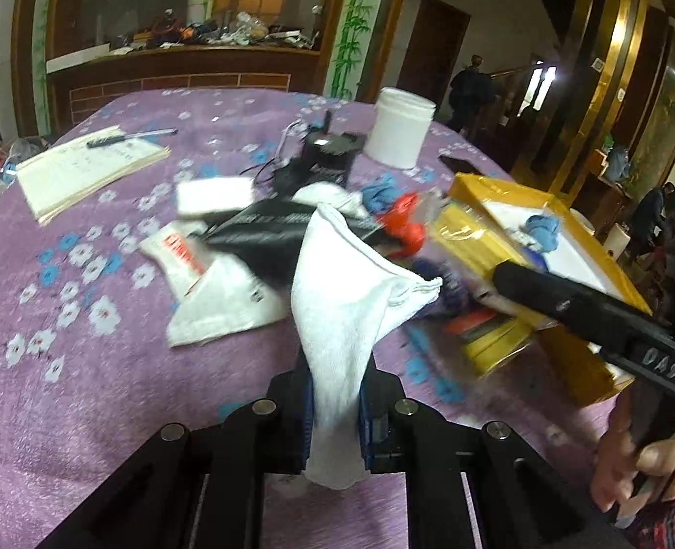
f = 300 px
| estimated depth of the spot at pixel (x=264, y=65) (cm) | 95.6 |
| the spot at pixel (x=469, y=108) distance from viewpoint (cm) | 276.3 |
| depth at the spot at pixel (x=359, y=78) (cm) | 124.6 |
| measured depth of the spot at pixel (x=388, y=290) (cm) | 11.9 |
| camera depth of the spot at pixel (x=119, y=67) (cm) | 73.8 |
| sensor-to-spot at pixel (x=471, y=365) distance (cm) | 19.9 |
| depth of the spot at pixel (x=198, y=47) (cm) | 81.1 |
